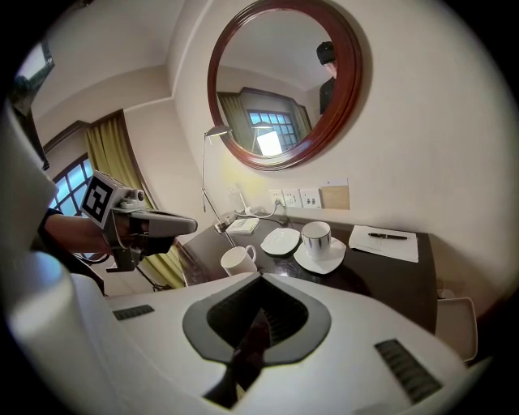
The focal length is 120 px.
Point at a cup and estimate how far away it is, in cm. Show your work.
Position in the image: (316, 233)
Edges: (303, 242), (330, 239)
Span in pixels = √((330 − 303)² + (242 − 239)²) = 27 px
Physical span ≈ 6.7 cm
Depth = focal length × physical span / span in pixels = 120 × 6.7 / 27 = 29.8 cm
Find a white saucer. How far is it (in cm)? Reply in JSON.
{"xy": [281, 240], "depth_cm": 45.9}
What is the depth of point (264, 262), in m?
0.400
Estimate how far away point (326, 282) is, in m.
0.258
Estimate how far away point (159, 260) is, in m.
1.114
